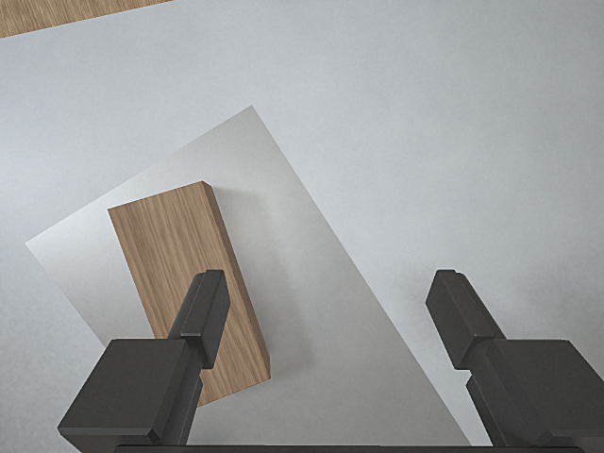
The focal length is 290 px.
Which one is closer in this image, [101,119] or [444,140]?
[101,119]

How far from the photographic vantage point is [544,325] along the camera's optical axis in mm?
276

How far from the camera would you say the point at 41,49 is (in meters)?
0.21

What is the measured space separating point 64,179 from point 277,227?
166mm

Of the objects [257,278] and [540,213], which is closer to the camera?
[257,278]

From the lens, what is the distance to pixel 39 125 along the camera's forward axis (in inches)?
8.43

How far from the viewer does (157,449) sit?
0.07 metres

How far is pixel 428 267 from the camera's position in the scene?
0.848 feet

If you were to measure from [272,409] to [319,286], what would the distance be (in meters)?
0.11

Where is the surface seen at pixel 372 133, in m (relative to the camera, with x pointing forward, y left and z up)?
(0.248, -0.061, 0.081)

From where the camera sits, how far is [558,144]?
0.27m

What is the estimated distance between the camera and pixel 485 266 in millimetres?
266

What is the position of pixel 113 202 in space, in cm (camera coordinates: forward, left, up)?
(22.2, 14.6, 1.9)

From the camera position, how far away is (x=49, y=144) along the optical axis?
0.707 ft

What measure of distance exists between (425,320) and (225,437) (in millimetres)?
199

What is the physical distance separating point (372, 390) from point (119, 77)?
332 mm

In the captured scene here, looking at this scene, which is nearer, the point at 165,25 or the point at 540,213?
the point at 165,25
